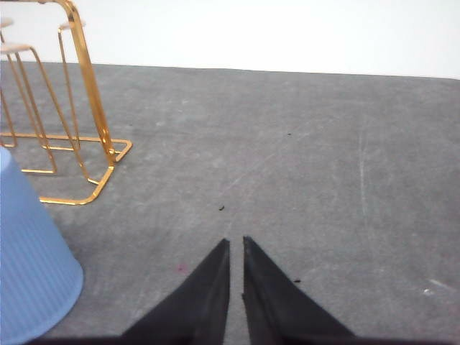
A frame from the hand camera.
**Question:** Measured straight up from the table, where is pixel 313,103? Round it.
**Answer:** 0 inches.

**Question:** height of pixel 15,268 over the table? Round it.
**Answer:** 2 inches.

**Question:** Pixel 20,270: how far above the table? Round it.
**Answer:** 2 inches.

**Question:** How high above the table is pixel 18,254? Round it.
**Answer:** 2 inches.

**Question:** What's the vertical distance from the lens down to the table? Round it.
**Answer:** 8 inches.

